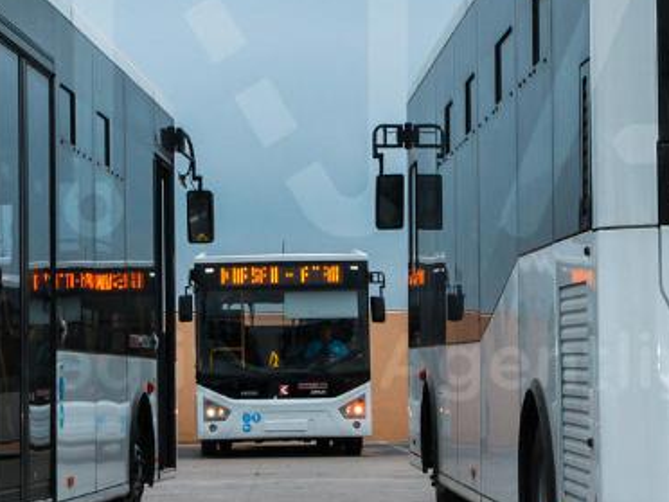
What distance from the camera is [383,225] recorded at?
1557cm

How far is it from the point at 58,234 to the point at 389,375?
2810 cm

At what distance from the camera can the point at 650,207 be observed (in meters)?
7.94

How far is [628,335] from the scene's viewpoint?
7.93m

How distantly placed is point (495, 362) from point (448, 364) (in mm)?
2534

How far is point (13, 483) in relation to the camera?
35.2 feet

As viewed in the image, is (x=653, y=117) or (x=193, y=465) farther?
(x=193, y=465)

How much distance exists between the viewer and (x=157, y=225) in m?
17.0

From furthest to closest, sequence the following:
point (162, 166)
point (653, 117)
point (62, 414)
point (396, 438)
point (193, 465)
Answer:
point (396, 438) > point (193, 465) > point (162, 166) > point (62, 414) > point (653, 117)

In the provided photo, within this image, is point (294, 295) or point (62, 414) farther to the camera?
point (294, 295)

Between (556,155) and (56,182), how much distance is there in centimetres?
395

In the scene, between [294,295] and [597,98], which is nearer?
[597,98]

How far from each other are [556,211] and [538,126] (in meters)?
0.79

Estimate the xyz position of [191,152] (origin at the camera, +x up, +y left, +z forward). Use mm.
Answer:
(910, 1314, 17762)

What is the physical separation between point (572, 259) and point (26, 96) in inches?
156

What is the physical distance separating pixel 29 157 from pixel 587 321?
4167mm

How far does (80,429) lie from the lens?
1271 cm

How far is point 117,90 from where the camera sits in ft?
48.1

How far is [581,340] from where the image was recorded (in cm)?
856

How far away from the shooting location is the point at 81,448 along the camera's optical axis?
12.8 metres

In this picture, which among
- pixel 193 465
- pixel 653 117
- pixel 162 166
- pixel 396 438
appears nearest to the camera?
pixel 653 117

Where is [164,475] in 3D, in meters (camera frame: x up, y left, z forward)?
(-2.27, 1.72, 19.48)

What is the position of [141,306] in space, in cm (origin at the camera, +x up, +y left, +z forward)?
(-45, 156, 1556)
